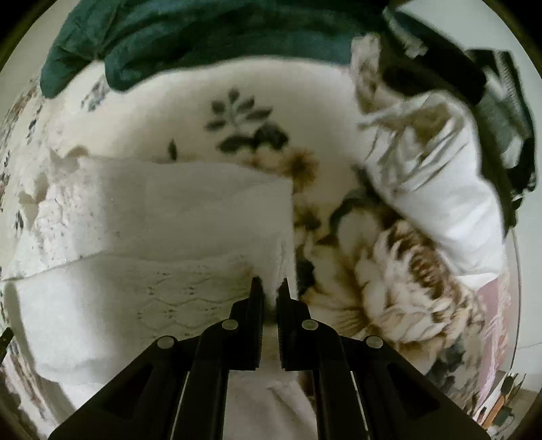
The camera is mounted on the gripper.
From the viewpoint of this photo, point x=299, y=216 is 137 millimeters away.
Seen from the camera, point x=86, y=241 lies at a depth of 131 millimeters.
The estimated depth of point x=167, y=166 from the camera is 135 millimeters.
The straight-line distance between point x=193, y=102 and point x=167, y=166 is 62 millimeters.
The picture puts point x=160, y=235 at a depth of 128 millimeters.
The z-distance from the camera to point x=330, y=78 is 154 millimeters.
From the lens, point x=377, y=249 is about 134 millimeters away.
